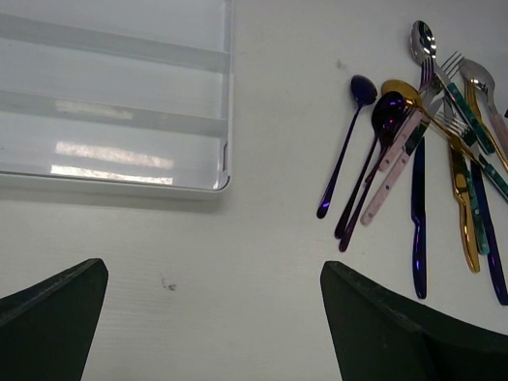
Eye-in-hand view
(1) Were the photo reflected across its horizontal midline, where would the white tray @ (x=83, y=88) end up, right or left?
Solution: Left.
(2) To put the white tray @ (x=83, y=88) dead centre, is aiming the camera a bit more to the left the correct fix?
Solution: Yes.
